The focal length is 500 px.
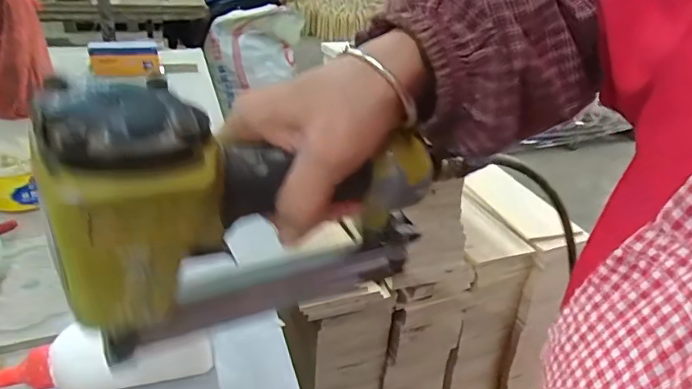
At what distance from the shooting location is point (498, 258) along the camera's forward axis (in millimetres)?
685

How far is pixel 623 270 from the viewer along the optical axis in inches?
6.02

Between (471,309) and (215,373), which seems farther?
(471,309)

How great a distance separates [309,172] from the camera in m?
0.227

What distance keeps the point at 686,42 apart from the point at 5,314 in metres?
0.501

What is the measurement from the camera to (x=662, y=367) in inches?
4.95

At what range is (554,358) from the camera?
6.60 inches

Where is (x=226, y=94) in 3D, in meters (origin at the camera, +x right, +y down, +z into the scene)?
(-0.501, -0.418, 2.113)

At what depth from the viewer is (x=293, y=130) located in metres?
0.238

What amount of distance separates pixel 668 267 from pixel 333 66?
16.5cm

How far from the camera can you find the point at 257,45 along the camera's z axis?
79.64 inches

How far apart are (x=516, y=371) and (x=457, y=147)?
24.52 inches

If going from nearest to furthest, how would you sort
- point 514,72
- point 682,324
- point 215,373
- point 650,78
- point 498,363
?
point 682,324 < point 650,78 < point 514,72 < point 215,373 < point 498,363

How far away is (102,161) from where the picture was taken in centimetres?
17.4

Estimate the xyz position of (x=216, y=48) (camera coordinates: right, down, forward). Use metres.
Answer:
(-0.504, -0.571, 1.971)

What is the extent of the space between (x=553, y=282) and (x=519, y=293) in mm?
52

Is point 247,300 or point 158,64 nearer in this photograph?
point 247,300

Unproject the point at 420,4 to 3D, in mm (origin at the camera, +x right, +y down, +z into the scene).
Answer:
(40, -101, 264)

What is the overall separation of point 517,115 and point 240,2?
236.9 cm

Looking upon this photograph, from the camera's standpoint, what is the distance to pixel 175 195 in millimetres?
190

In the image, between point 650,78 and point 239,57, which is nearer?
point 650,78

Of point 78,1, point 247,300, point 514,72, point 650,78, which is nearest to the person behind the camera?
point 650,78

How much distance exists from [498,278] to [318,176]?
53.5 centimetres
